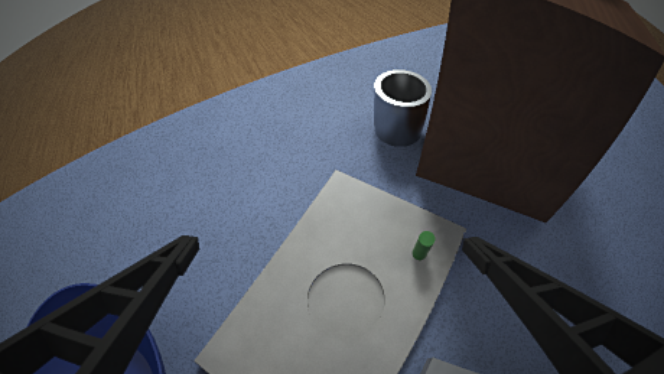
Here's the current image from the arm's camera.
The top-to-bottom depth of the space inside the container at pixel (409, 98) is 0.047 m.
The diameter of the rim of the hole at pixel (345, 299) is 0.050 m.
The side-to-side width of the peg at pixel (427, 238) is 0.011 m.
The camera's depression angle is 56 degrees.
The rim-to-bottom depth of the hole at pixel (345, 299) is 0.003 m.
